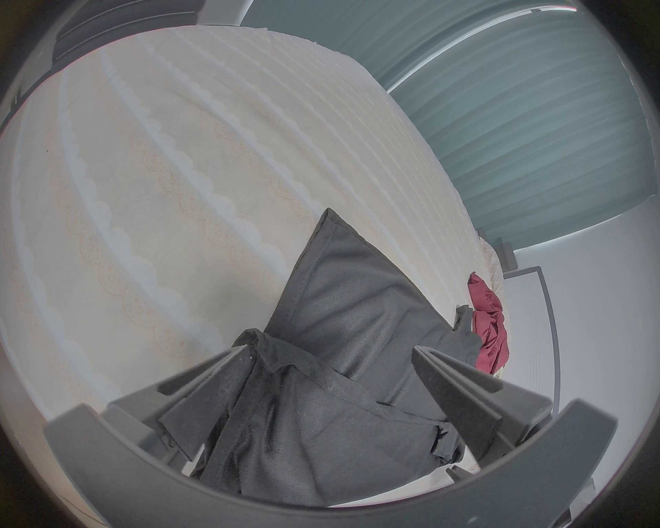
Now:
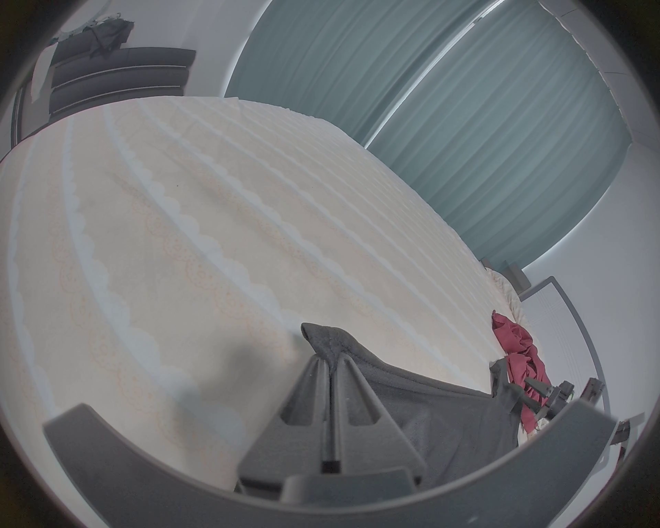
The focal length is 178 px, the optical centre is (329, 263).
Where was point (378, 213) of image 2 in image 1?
[388, 156]
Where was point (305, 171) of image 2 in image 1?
[330, 108]
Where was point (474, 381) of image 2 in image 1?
[440, 308]
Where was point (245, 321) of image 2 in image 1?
[290, 202]
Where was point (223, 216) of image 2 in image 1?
[273, 133]
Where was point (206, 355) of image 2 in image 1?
[266, 216]
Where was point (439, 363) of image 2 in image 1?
[413, 277]
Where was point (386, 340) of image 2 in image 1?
[377, 242]
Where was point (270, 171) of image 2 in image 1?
[303, 104]
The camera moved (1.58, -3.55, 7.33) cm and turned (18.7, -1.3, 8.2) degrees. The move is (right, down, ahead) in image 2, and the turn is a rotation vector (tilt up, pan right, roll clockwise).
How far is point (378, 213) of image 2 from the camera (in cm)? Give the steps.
In image 1: (388, 156)
Lens distortion: too large to triangulate
Estimated depth ≈ 35.3 cm
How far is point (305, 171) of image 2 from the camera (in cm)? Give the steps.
In image 1: (330, 108)
Lens distortion: too large to triangulate
Estimated depth ≈ 28.9 cm
